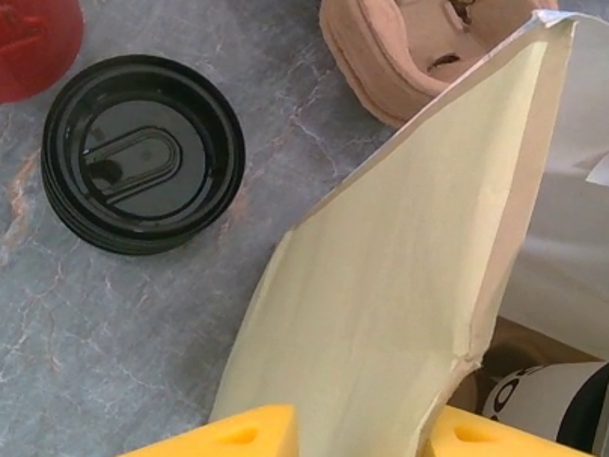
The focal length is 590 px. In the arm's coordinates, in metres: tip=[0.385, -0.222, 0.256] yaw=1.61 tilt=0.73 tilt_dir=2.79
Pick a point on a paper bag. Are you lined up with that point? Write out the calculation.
Paper bag: pixel (400, 270)
Where the gripper would land if lowered vertically: (354, 430)
Gap right in the picture: about 0.010 m
Gap up in the picture: about 0.026 m
Picture right, in the arm's axes = (cos(yaw), sin(yaw)) = (cos(1.61), sin(1.61)) = (-0.039, 0.999)
Picture up, in the arm's axes = (-sin(yaw), cos(yaw)) = (-0.999, -0.039)
Move = gap right * picture right + gap up * picture up = 0.010 * (-0.039, 0.999) + 0.026 * (-0.999, -0.039) = (-0.026, 0.009) m
New position = tip + move = (0.385, -0.222) + (-0.026, 0.009) = (0.359, -0.213) m
Distance to move = sqrt((-0.026)^2 + 0.009^2) = 0.028 m
Lined up (within 0.02 m)? 0.028 >= 0.02, so no
